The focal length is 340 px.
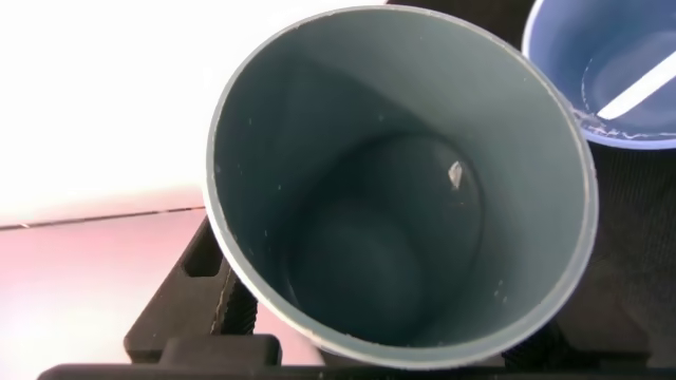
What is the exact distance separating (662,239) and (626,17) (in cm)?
11.9

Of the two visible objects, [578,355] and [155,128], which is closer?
[578,355]

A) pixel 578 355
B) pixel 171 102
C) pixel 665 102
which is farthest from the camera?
pixel 171 102

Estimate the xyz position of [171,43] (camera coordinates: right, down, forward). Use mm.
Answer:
(-143, -130, 304)

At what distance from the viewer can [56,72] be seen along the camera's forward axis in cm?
31.1

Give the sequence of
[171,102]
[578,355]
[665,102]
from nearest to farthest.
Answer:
[578,355], [665,102], [171,102]

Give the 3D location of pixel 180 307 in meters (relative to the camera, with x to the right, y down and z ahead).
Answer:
(-0.032, 0.025, 0.072)

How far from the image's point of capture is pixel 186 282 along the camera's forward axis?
7.7cm

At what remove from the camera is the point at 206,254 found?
87 mm

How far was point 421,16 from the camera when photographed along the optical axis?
77mm

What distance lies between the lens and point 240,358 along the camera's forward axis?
0.062 m

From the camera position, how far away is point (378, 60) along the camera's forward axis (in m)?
0.089

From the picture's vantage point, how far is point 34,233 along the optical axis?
0.419m

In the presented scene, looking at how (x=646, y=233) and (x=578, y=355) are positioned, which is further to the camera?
(x=646, y=233)

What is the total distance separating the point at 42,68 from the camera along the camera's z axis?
307 mm

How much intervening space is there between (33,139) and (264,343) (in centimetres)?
43.3

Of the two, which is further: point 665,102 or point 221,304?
point 665,102

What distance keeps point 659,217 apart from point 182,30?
0.362 m

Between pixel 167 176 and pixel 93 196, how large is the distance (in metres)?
0.105

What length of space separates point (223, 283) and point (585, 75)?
22.6 cm

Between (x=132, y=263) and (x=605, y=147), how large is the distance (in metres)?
0.453

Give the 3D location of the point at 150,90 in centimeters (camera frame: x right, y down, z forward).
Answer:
(-17.8, -9.7, 33.3)

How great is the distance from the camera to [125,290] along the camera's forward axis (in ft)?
1.229
